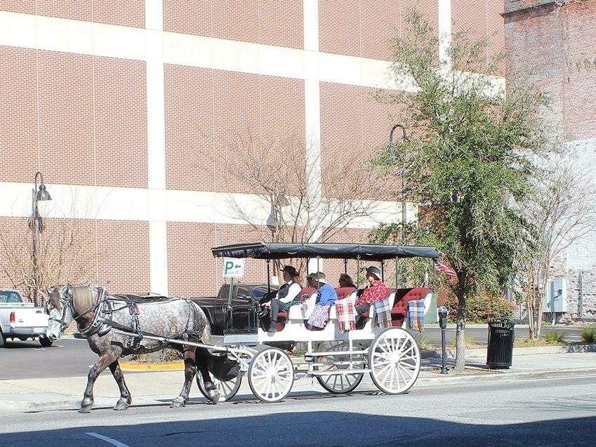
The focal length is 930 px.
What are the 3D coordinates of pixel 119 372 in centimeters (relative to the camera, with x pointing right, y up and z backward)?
(-275, -229, -1427)

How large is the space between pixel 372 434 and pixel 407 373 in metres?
5.64

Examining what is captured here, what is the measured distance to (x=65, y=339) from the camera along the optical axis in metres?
33.4

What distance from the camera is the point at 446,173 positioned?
20.3 meters

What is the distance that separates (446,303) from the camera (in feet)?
115

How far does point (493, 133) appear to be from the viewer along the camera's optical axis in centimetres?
2045

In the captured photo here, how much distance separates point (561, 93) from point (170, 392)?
3144 centimetres

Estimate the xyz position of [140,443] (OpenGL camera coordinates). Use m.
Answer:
(-1.79, -2.50, -10.54)

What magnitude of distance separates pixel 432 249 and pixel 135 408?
601 cm

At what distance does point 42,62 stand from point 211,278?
36.4ft

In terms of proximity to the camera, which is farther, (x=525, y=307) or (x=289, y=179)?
(x=525, y=307)

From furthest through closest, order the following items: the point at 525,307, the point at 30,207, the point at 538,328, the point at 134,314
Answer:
the point at 525,307 > the point at 30,207 > the point at 538,328 > the point at 134,314

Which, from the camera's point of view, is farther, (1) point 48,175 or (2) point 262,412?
(1) point 48,175

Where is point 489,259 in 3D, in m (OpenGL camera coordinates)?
(4.32, -0.81, -20.89)

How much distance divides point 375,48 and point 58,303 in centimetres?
3187

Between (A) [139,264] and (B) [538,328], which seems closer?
(B) [538,328]

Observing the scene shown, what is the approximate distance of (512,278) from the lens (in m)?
21.4

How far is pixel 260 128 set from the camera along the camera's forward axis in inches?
1576

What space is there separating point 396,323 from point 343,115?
26875 mm

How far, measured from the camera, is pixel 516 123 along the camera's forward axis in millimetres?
20797

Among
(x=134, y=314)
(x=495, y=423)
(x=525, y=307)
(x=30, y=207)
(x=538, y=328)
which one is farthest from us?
(x=525, y=307)

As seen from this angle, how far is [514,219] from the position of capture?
20891 millimetres

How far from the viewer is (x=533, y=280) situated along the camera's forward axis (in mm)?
30562
